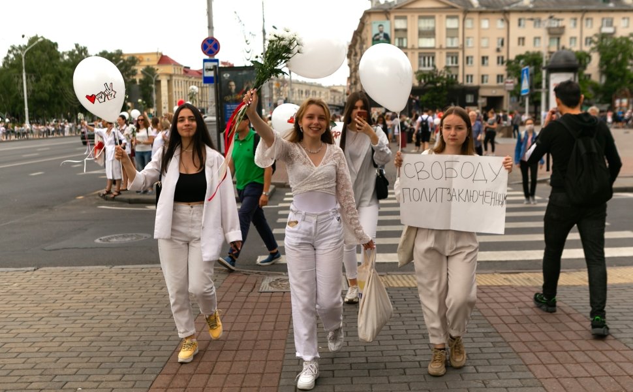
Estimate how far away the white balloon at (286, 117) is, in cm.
623.0
